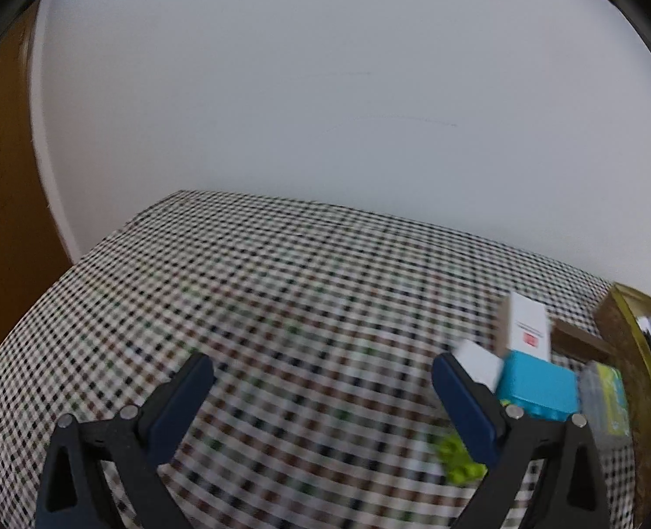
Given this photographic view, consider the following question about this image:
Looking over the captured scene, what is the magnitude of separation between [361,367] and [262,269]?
148mm

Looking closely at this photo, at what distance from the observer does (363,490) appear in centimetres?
11.4

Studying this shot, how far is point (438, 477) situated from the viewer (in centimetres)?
11.6

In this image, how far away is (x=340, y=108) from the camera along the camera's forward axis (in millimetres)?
319

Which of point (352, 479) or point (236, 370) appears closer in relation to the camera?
point (352, 479)

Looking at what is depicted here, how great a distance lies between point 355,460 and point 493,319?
18.7 centimetres

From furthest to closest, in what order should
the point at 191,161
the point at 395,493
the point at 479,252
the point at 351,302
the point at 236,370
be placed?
the point at 191,161 > the point at 479,252 > the point at 351,302 > the point at 236,370 > the point at 395,493

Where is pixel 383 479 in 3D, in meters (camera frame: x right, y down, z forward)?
(0.035, 0.128, 0.119)

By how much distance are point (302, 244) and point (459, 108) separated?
270mm

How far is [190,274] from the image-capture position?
268 mm

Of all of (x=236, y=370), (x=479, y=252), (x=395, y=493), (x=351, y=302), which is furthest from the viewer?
(x=479, y=252)

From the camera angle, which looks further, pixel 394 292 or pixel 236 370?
pixel 394 292

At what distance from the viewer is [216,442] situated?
0.134m

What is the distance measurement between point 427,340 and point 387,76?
1.027 ft

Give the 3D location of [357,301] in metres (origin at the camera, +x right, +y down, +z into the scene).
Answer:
(0.029, 0.034, 0.243)

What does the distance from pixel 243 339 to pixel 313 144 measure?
0.934 feet

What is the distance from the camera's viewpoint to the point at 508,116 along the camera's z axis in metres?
0.250

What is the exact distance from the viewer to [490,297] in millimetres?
250

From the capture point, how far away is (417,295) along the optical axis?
9.90 inches

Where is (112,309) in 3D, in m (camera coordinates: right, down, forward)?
(-0.227, 0.046, 0.216)

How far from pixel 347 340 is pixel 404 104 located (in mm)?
293

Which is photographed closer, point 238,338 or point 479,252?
point 238,338

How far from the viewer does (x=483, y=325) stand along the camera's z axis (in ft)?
0.717
